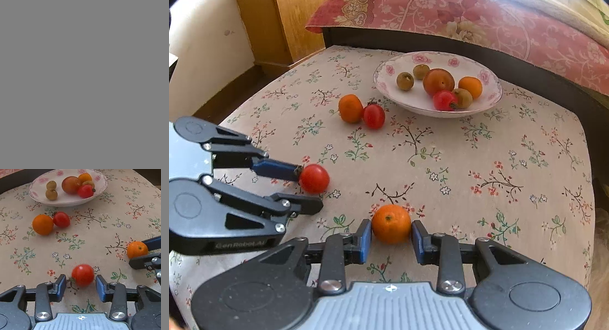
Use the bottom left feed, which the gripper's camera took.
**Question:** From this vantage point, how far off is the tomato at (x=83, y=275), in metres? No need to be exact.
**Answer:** roughly 0.15 m

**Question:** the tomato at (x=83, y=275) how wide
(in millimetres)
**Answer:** roughly 26 mm

